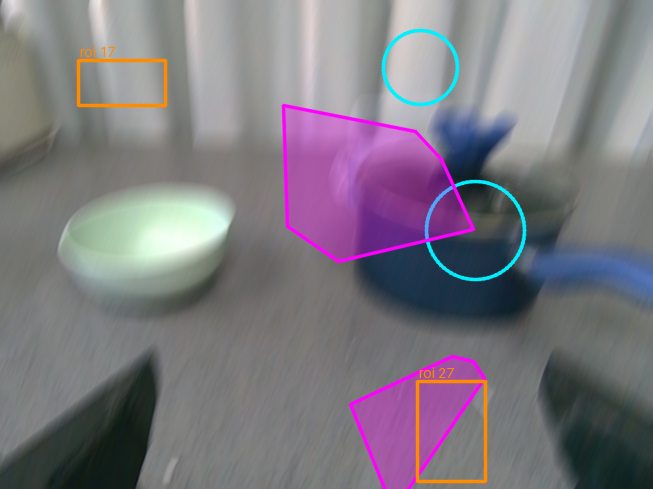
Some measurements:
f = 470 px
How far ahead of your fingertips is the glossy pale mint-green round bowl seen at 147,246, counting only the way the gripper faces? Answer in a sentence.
The along-axis distance from the fingertips to the glossy pale mint-green round bowl seen at 147,246 works out to 31.0 cm.

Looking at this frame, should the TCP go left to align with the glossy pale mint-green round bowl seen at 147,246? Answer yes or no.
yes

